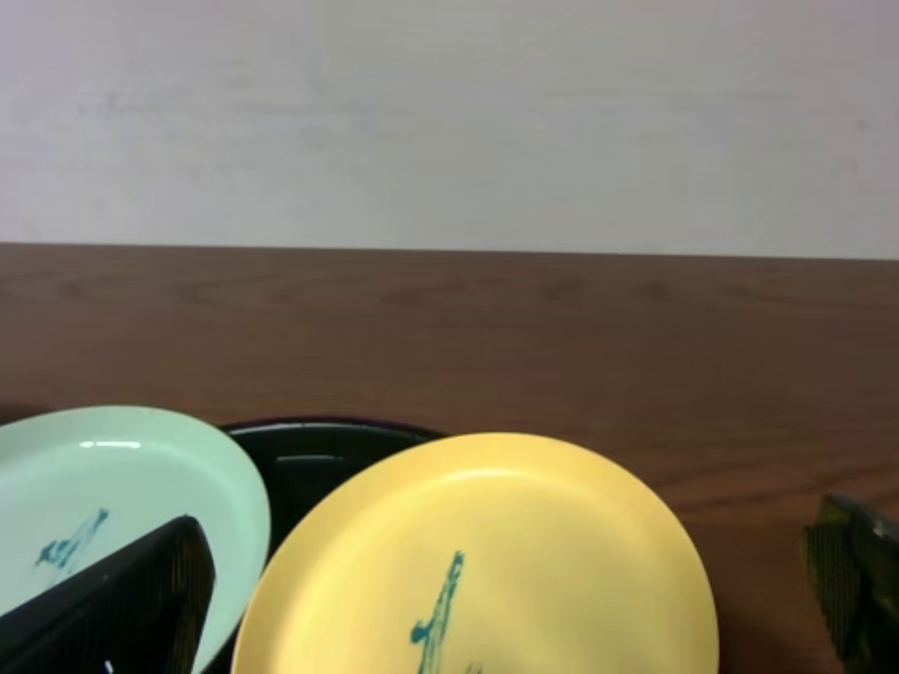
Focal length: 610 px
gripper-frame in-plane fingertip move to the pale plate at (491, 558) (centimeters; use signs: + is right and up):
[-0.1, -13.0]
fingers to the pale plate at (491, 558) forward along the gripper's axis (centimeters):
13.1
